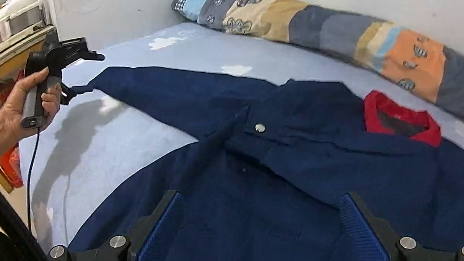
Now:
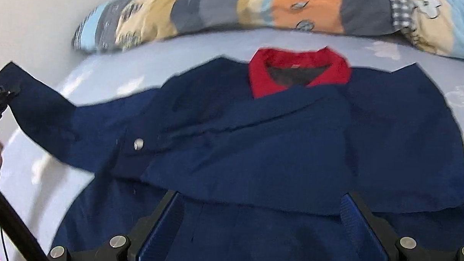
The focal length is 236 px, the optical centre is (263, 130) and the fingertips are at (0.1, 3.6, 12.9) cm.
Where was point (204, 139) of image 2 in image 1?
[324, 148]
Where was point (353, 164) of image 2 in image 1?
[433, 214]
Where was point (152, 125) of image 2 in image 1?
[274, 117]
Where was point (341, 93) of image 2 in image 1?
[432, 154]
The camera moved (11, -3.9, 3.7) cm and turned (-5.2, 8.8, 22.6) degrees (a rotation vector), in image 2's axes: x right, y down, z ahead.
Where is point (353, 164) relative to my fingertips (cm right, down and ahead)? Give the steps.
Match in image 1: (433, 214)
Lens distortion: too large to triangulate
Estimated depth ≈ 22.8 cm
Right of the camera ≈ 9.2 cm
Down from the camera ≈ 3.5 cm
From the fingertips = (right, down, depth) - fingertips = (9.2, 3.5, 22.8) - (0.1, 3.6, 12.9) = (9.1, -0.1, 9.9) cm
Between the fingers? no
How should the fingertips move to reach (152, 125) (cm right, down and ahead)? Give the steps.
Match in image 1: (274, 117)
Lens distortion: too large to triangulate
Estimated depth ≈ 32.2 cm
Right of the camera ≈ -16.5 cm
Down from the camera ≈ -0.7 cm
From the fingertips = (right, down, depth) - fingertips = (-16.5, -0.7, 32.2) - (0.1, 3.6, 12.9) = (-16.6, -4.3, 19.3) cm
Between the fingers? no
